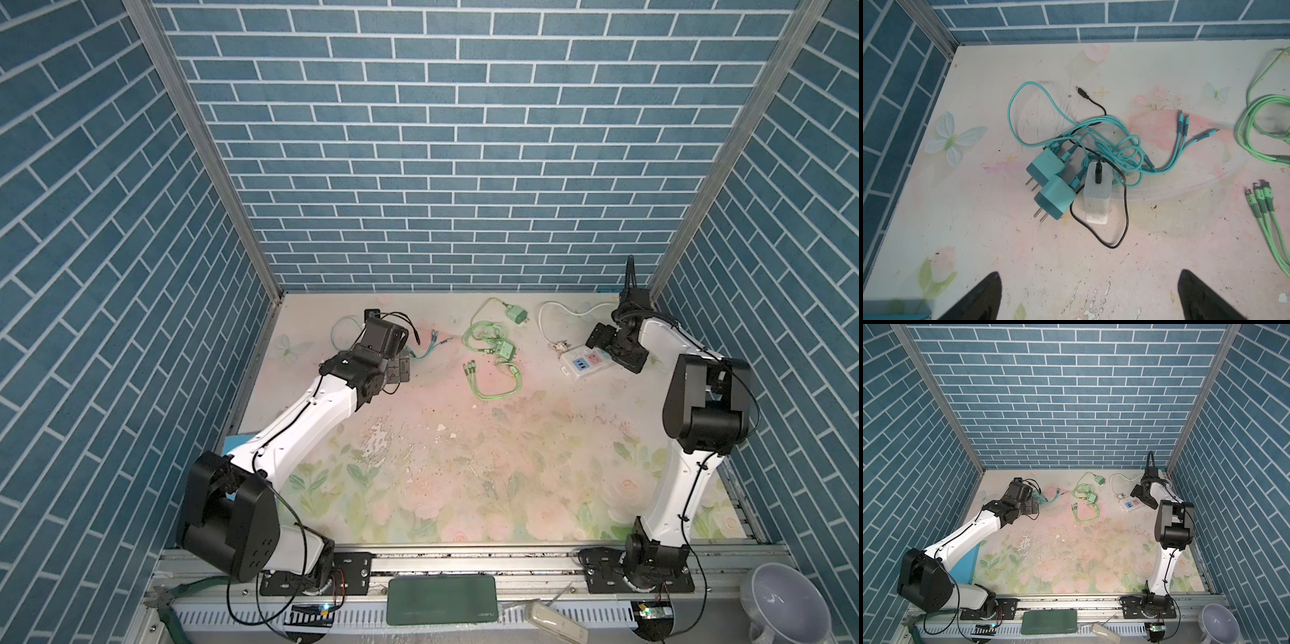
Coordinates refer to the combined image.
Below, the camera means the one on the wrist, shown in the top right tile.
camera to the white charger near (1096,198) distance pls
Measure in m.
0.203 meters
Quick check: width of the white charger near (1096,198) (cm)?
3.2 centimeters
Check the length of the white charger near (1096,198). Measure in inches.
3.2 inches
